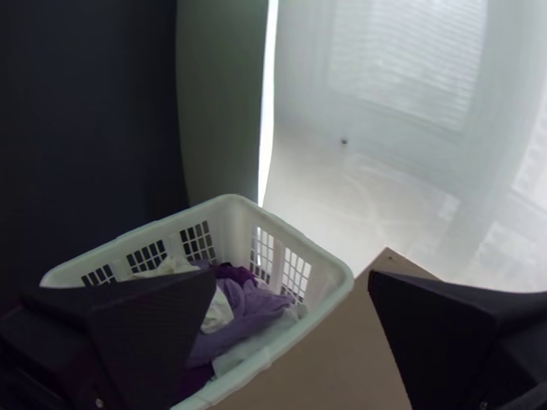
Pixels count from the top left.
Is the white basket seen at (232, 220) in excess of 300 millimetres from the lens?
yes
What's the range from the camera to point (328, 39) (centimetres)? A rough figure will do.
46 centimetres
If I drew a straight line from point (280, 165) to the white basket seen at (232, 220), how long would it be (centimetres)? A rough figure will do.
20 centimetres
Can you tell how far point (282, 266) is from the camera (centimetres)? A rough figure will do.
59 centimetres
